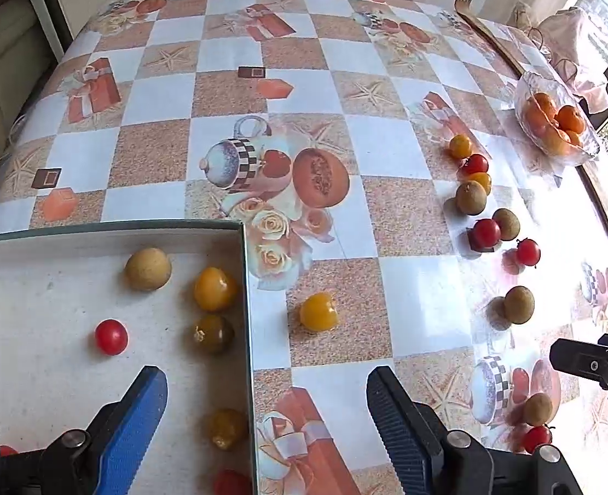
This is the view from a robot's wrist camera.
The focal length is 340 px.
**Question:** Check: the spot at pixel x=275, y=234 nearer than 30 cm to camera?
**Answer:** Yes.

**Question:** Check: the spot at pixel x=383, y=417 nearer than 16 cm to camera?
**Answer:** Yes.

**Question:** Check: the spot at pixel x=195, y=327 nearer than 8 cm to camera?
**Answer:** No.

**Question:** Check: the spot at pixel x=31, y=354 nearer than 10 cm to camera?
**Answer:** No.

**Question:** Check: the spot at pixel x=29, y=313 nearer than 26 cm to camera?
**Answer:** Yes.

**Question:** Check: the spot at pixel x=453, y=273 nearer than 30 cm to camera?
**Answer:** Yes.

